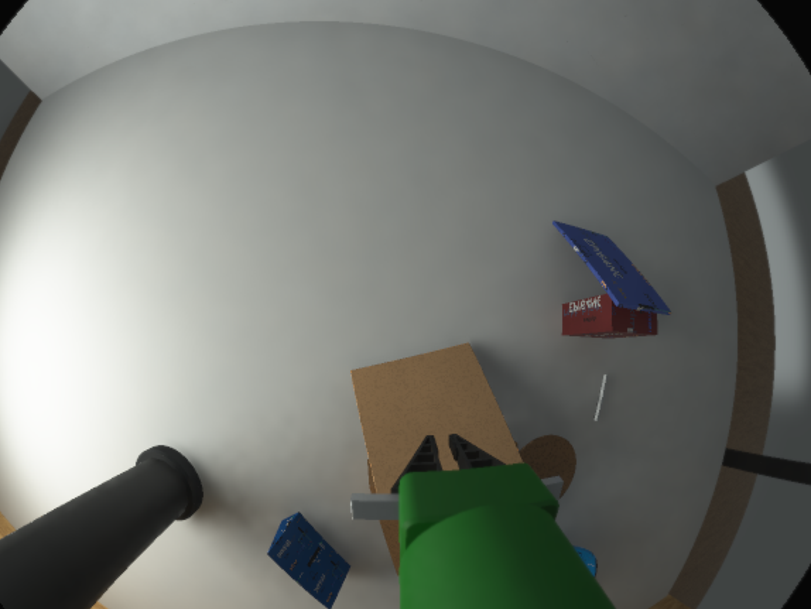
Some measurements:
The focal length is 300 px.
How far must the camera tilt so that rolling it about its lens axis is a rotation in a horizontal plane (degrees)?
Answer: 12
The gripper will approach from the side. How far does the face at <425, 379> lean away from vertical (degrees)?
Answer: 54
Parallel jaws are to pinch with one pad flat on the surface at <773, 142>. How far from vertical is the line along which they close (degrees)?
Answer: 90
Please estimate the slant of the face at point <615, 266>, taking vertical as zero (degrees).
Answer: 51
